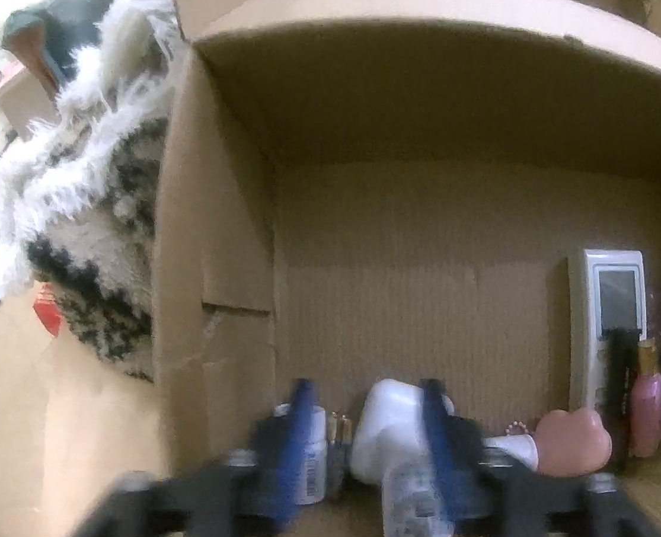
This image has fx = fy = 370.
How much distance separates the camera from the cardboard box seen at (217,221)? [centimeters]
12.2 centimeters

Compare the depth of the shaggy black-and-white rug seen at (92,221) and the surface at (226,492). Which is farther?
the shaggy black-and-white rug seen at (92,221)

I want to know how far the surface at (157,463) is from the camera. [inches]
6.9 inches

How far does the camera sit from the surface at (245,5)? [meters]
0.127 meters

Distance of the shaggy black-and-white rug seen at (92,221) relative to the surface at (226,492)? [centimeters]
17.0 centimeters

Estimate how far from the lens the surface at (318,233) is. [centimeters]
18.8 centimeters

